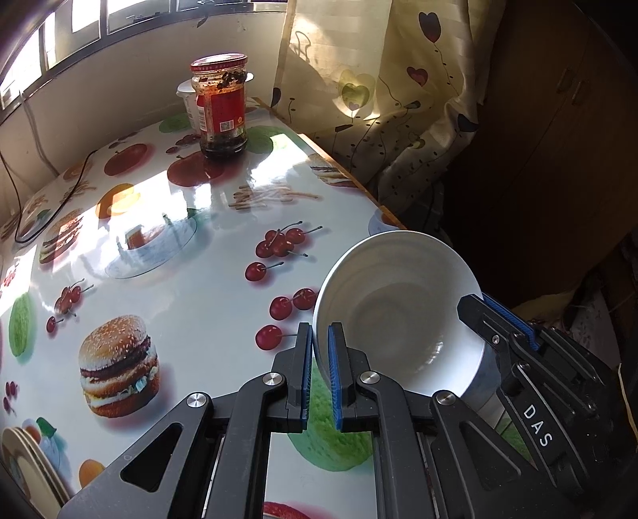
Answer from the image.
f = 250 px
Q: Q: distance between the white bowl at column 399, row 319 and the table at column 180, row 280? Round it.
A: The distance is about 18 cm.
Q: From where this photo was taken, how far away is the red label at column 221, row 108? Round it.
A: Maybe 22 cm.
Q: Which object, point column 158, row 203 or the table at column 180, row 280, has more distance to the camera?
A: point column 158, row 203
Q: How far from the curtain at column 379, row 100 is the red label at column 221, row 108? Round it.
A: Around 28 cm.
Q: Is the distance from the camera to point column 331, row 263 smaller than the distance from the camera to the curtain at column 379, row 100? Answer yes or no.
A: yes
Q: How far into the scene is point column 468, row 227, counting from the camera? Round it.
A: 75 cm from the camera.
